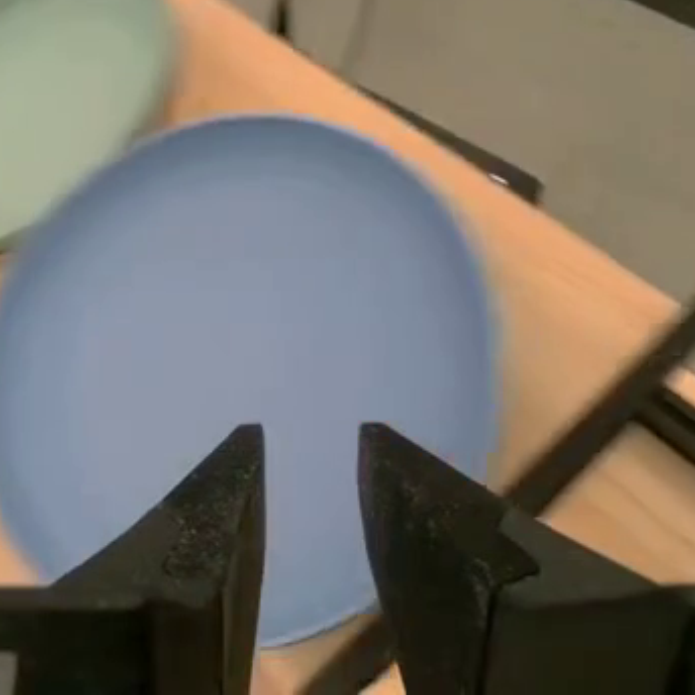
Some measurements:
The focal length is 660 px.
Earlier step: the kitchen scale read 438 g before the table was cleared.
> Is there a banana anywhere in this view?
No, there is no banana in view.
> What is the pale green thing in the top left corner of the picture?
It looks like part of a pale green plate or similar round dish.
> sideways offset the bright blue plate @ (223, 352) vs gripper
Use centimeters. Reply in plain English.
2.5 cm left or so.
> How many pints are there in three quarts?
There are six pints in three quarts.
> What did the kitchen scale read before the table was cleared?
438 g
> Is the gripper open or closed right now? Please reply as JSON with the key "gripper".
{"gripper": "open"}
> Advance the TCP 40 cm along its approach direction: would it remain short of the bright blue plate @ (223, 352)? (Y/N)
N
